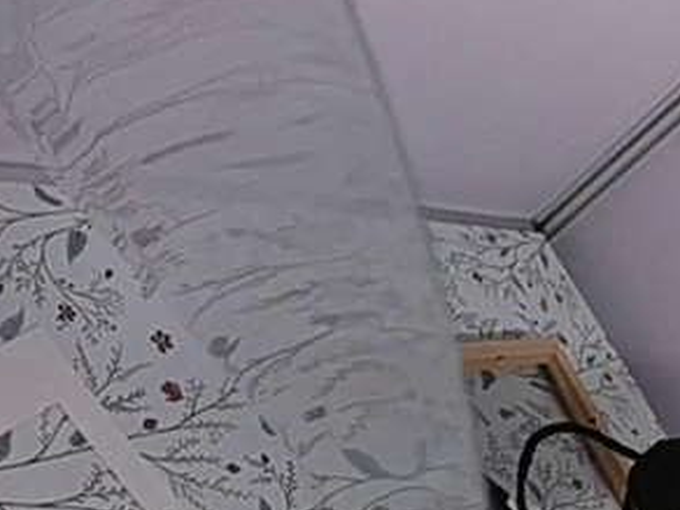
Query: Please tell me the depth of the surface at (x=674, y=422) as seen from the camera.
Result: Approximately 91.4 cm.
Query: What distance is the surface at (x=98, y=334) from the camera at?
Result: Approximately 51.2 cm.
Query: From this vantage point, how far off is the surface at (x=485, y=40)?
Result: Approximately 69.7 cm.
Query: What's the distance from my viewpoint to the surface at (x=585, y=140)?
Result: Approximately 92.4 cm.
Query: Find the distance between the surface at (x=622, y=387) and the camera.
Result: Approximately 87.2 cm.
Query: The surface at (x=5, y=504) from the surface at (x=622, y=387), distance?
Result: Approximately 70.0 cm.
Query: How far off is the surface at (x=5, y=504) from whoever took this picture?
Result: Approximately 39.8 cm.
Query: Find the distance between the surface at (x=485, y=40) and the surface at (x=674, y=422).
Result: Approximately 54.2 cm.
